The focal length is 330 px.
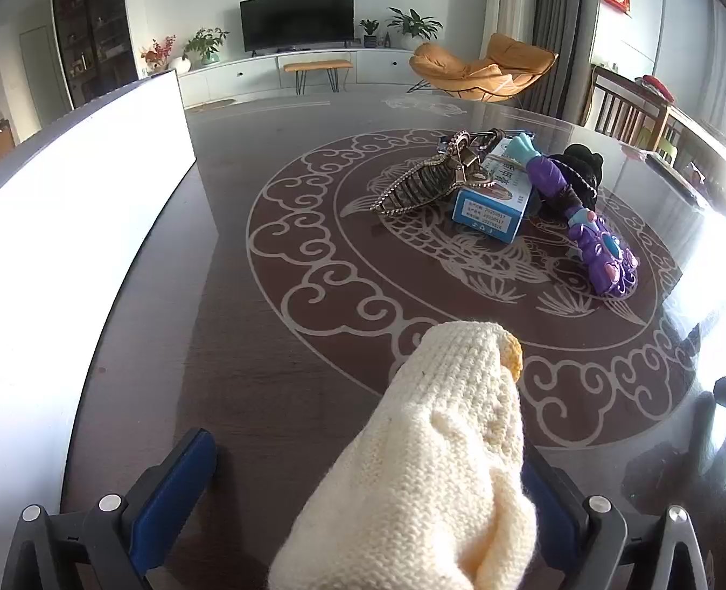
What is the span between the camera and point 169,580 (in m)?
0.071

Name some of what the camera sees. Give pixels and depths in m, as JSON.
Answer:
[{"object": "cream knit", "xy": [416, 481], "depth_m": 0.057}, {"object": "table", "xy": [255, 341], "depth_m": 0.145}]

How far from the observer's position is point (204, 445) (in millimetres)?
95

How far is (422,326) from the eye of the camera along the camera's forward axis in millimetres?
152

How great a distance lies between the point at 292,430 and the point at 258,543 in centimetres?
4.6

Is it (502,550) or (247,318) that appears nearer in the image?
(502,550)

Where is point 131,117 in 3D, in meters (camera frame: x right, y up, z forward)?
(-0.157, 0.130, 0.165)

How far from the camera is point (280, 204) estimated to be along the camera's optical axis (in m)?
0.225

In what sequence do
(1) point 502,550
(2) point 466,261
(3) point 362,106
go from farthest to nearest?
(3) point 362,106 → (2) point 466,261 → (1) point 502,550

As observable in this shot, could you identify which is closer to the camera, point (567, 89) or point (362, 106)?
point (362, 106)

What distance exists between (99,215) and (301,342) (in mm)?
144

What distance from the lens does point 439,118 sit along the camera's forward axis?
0.379 m

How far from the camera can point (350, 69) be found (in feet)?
7.368

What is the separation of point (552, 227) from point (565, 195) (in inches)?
1.40

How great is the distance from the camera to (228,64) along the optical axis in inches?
81.41

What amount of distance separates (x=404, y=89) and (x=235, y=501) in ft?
9.601

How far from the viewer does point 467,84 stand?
1.507m

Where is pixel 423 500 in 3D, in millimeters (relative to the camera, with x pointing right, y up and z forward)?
(12, -38, 53)
